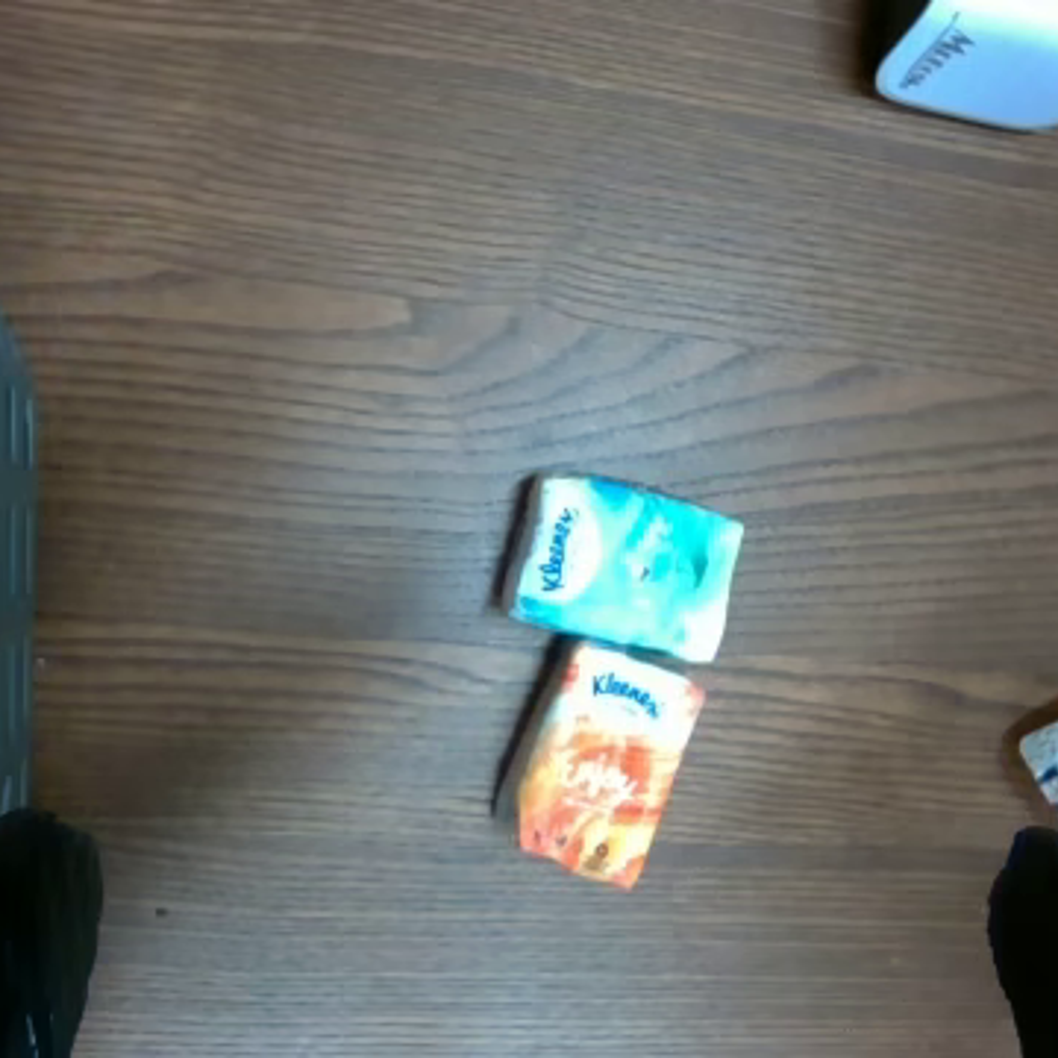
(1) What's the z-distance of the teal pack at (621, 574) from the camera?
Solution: Close to 0.327 metres.
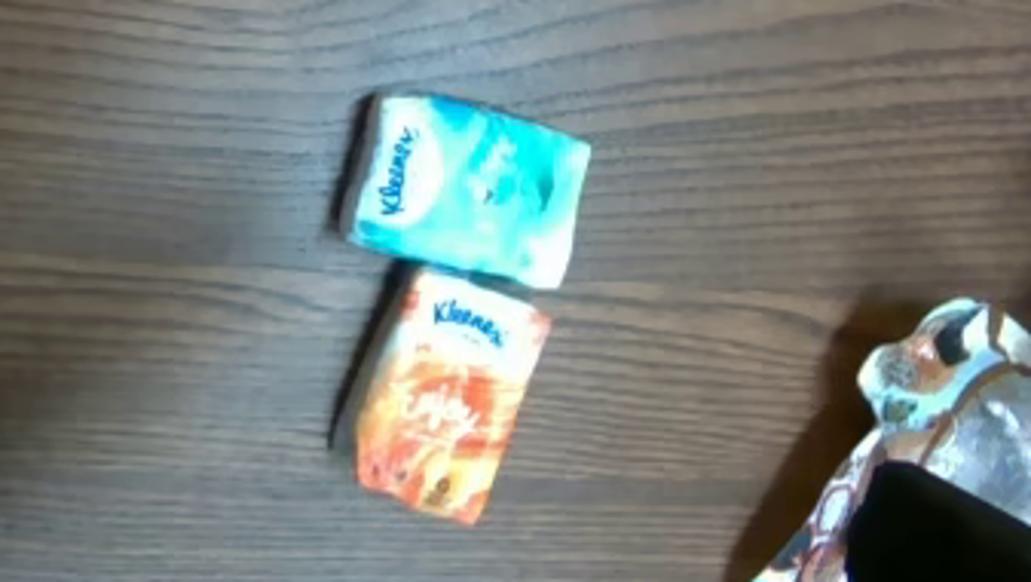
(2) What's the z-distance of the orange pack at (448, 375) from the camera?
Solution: Close to 0.329 metres.
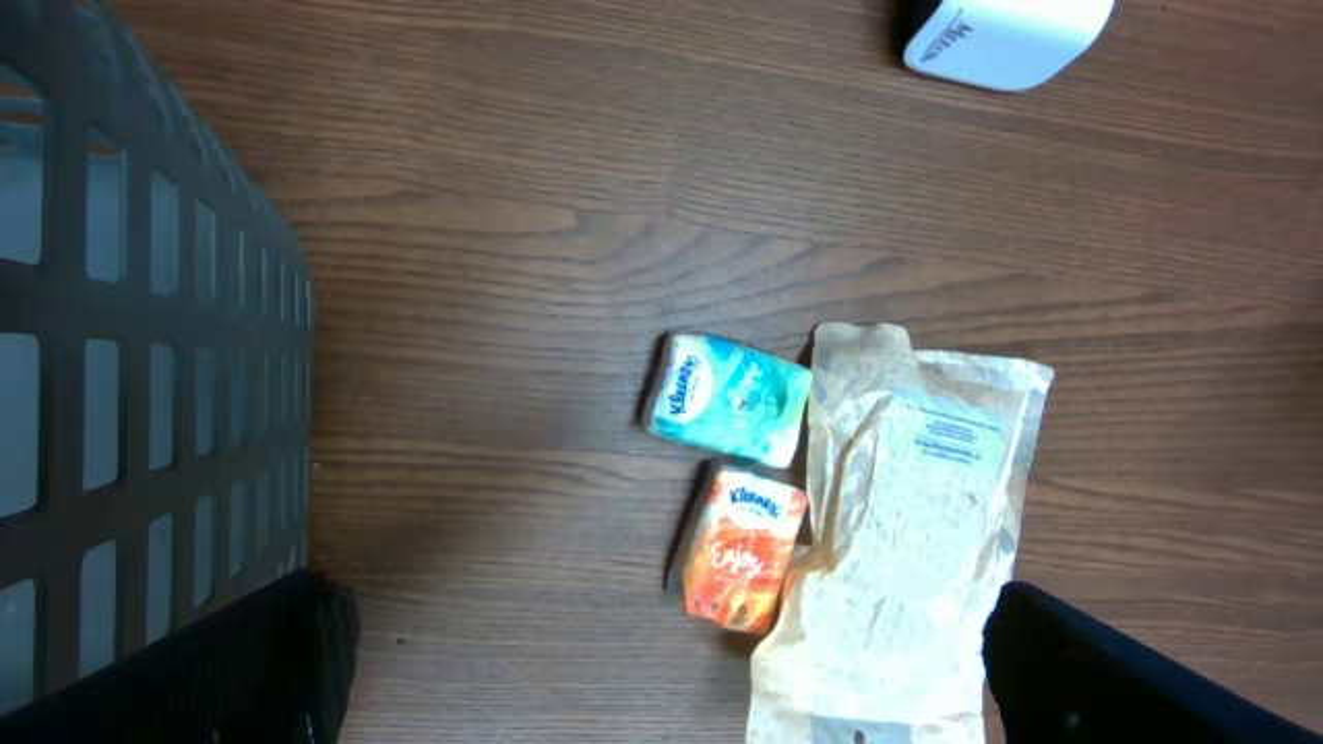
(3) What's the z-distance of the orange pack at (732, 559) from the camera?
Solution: Close to 0.331 metres.
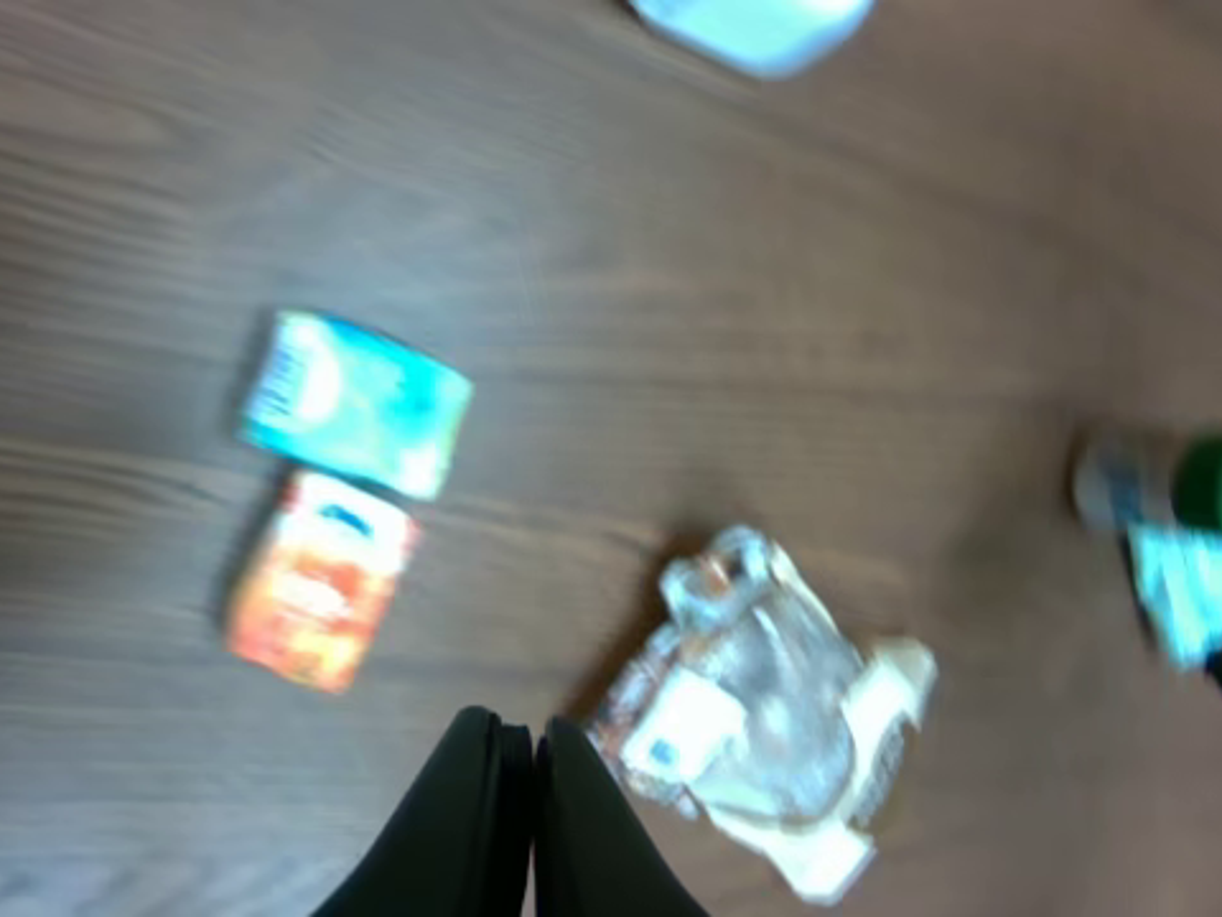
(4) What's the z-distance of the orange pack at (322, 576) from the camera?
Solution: Close to 0.312 metres.
